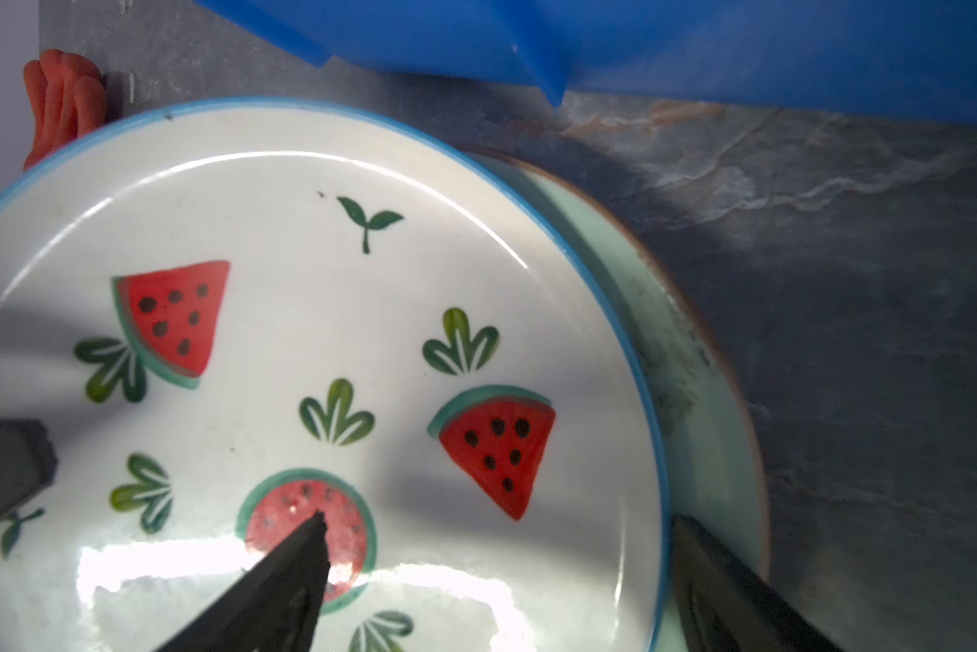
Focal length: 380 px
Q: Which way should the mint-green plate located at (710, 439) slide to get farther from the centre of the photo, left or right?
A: Right.
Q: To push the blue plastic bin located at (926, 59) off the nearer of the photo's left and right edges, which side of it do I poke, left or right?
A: Left.
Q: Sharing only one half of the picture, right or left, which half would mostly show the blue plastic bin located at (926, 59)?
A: Right.
